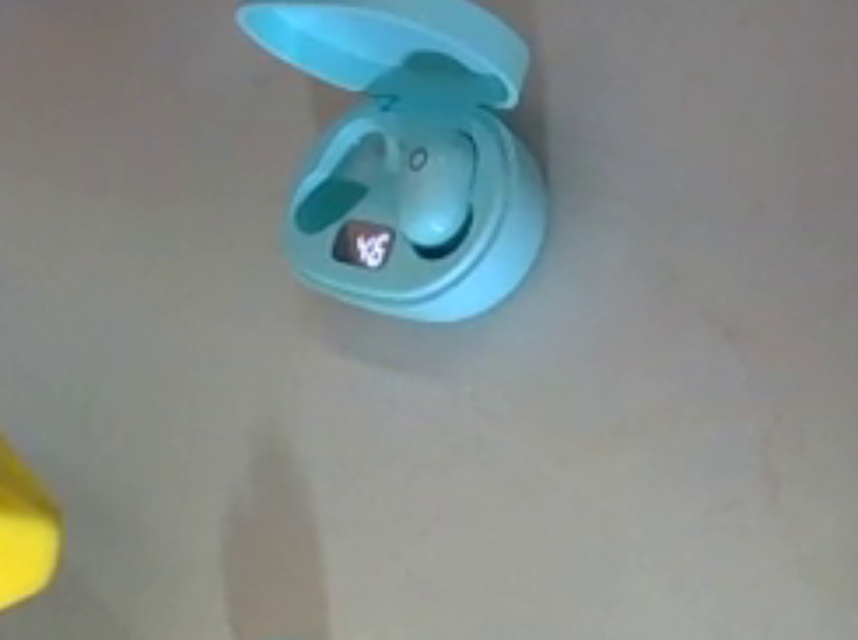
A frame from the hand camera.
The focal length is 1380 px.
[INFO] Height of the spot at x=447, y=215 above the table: 2 cm
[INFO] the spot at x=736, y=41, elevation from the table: 0 cm
